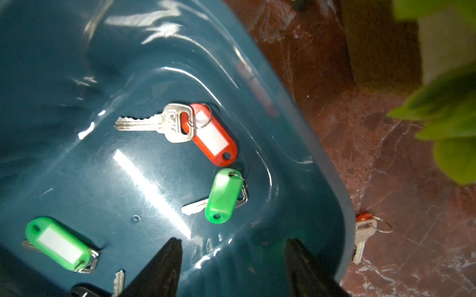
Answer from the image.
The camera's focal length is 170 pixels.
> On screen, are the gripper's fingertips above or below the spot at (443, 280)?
above
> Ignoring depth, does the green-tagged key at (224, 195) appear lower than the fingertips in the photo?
no
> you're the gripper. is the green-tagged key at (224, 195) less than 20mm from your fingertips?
no
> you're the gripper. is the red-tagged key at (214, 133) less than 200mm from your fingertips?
yes
